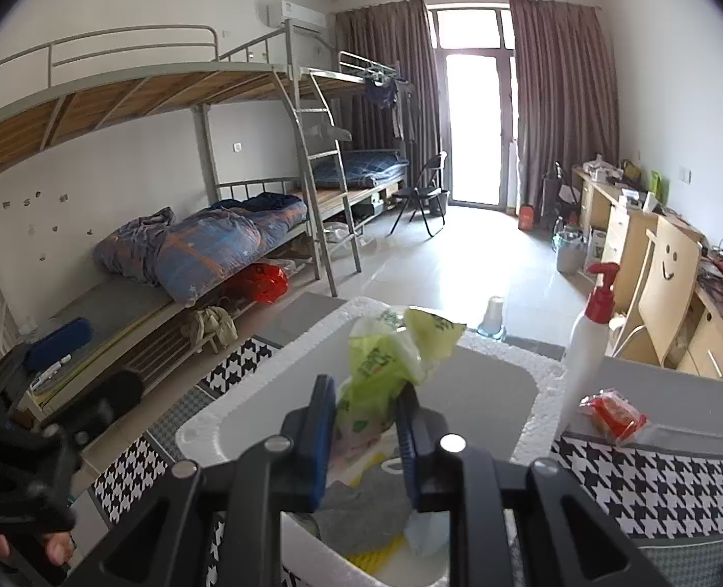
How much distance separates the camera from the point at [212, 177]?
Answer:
around 2.26 m
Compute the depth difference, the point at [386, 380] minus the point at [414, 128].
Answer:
around -3.11 m
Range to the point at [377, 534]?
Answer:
around 0.18 m
